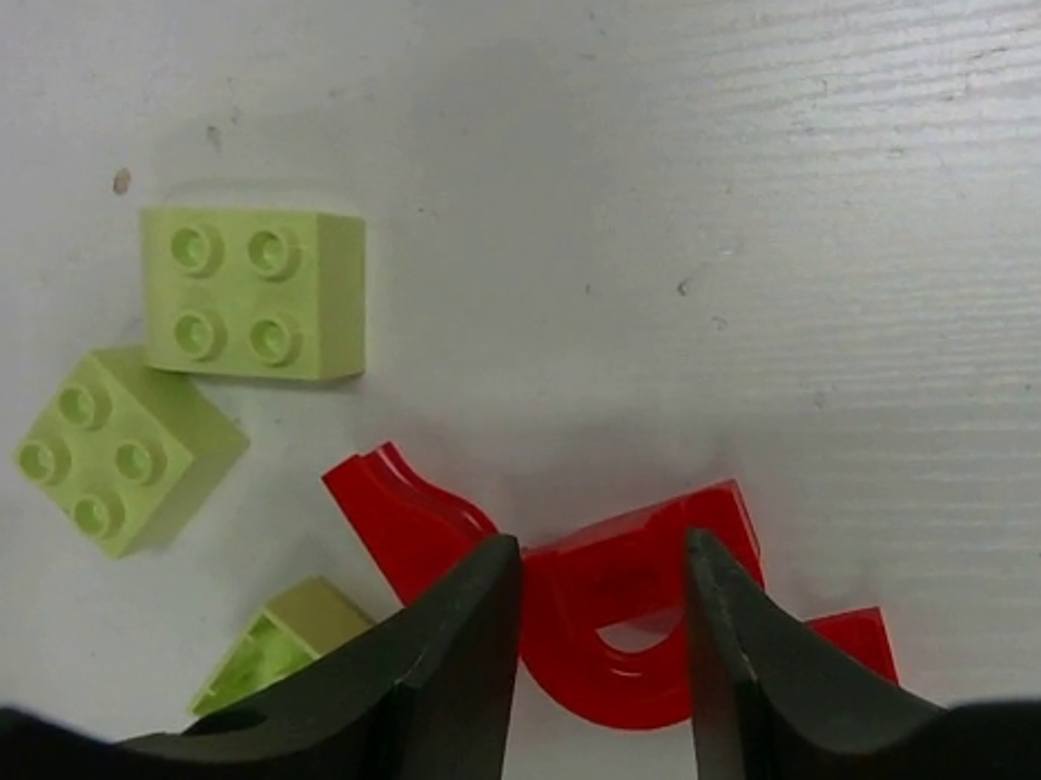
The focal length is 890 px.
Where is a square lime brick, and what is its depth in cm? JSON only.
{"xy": [310, 618], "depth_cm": 18.0}
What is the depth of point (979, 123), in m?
0.16
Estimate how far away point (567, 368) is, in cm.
17.7
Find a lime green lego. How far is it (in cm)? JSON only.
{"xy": [128, 446], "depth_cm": 17.4}
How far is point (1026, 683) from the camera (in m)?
0.17
